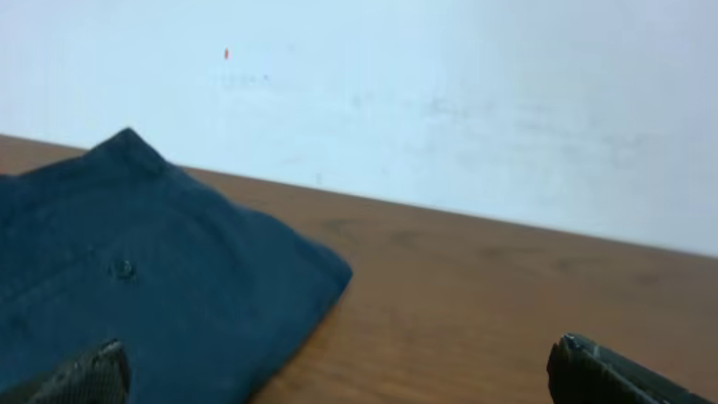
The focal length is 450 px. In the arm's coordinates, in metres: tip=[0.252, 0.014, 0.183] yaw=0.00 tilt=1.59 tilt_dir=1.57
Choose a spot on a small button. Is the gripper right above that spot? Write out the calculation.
Small button: at (122, 270)
Where the gripper would land: below the image
Offset right in the image ≈ -0.123 m
Offset up in the image ≈ 0.170 m
Image right, in the arm's axes = (cos(yaw), sin(yaw)) = (cos(0.00), sin(0.00)) = (1.000, 0.000)
Image up, in the arm's axes = (-sin(yaw), cos(yaw)) = (0.000, 1.000)
Move = offset right · image right + offset up · image up = -0.123 · (1.000, 0.000) + 0.170 · (0.000, 1.000) = (-0.123, 0.170) m
Goal = tip + move = (0.252, 0.014) + (-0.123, 0.170) = (0.129, 0.184) m
Distance to move = √((-0.123)² + 0.170²) = 0.210 m
Lined up (within 0.02 m)? 0.210 ≥ 0.02, so no
